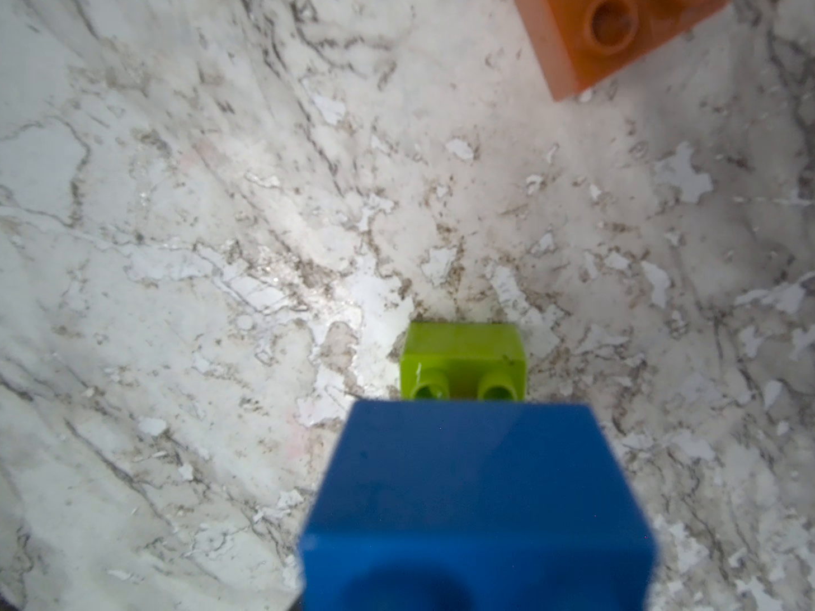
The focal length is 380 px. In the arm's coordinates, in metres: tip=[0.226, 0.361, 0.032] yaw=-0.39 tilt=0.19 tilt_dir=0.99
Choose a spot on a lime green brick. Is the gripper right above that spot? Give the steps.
Lime green brick: pixel (462, 360)
Going straight down, the gripper lands at: (451, 419)
Error right in the image ≈ 0.002 m
Error up in the image ≈ 0.029 m
Image right, in the arm's axes = (cos(yaw), sin(yaw)) = (cos(-0.39), sin(-0.39)) = (0.925, -0.380)
Image up, in the arm's axes = (-sin(yaw), cos(yaw)) = (0.380, 0.925)
Move = error right × image right + error up × image up = 0.002 × (0.925, -0.380) + 0.029 × (0.380, 0.925) = (0.013, 0.026) m
New position = tip + move = (0.226, 0.361) + (0.013, 0.026) = (0.239, 0.387) m
Length of the move = √(0.013² + 0.026²) = 0.029 m
Lined up (within 0.02 m)? 0.029 ≥ 0.02, so no
